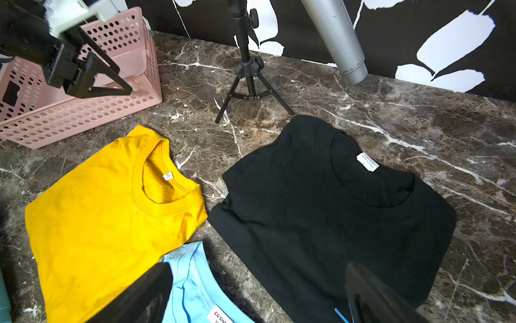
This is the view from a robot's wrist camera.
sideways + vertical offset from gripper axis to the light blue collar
Move 8.5 cm to the left and 16.0 cm down.
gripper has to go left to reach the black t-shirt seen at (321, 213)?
no
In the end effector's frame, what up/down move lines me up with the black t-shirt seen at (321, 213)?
For the arm to point straight at the black t-shirt seen at (321, 213), its up/down shift in the end effector's frame is 9.6 cm down.
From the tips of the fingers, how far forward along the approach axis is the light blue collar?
That'd be 8.4 cm.
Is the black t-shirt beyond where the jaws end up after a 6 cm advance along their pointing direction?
yes
